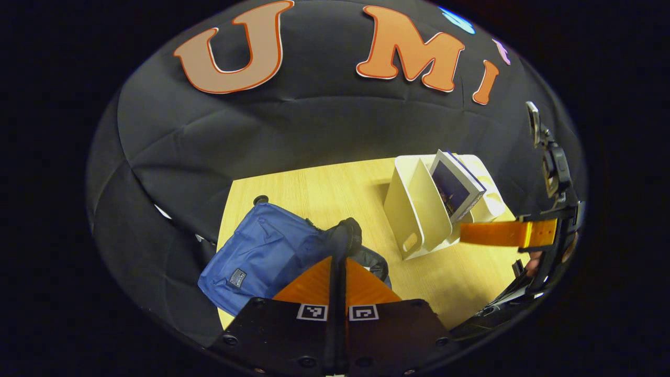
The spot at (393, 215) sits 444 millimeters from the camera.
The estimated depth of the spot at (277, 221) from the camera is 359 millimeters.
Looking at the spot at (402, 109) and the spot at (248, 91), the one further back is the spot at (402, 109).
The distance separating the spot at (248, 91) and the spot at (399, 286) is roughly 675 millimeters.
The 3D distance between the spot at (277, 221) and the spot at (341, 174) comes to 342 millimeters.
